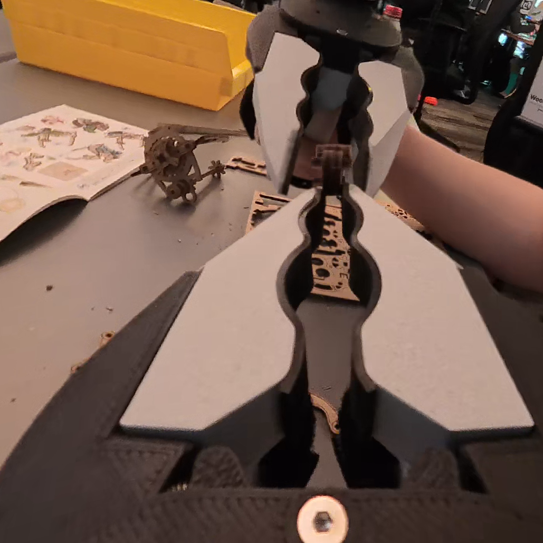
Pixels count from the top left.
> does the point at (189, 383) exceed 3 centimetres in distance from the camera
yep
> What's the length of the vector from the point at (108, 537) to the punched-out wooden sheet located at (331, 258)?
28.7 centimetres
> Tell which is farther away: the partly built wooden model located at (178, 165) or the yellow bin located at (120, 39).
the yellow bin
> Under 14 centimetres from the camera, the punched-out wooden sheet located at (331, 258)?
nope
